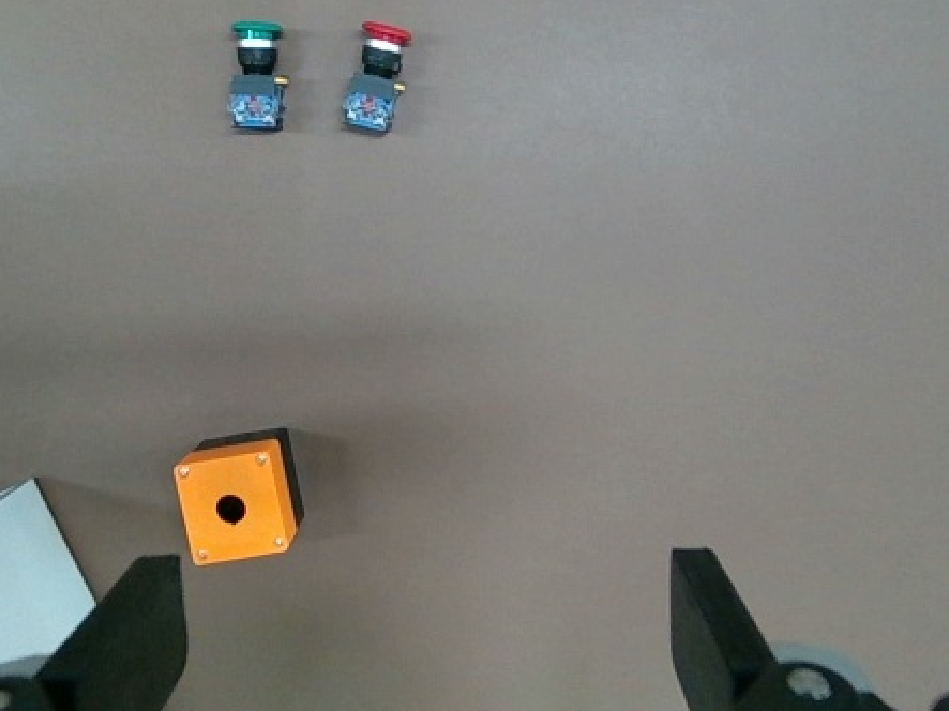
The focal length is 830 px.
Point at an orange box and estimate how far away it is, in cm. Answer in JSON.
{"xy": [236, 485], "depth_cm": 60.8}
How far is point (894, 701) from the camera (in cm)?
69.1
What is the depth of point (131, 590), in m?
0.134
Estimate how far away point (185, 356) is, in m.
0.661
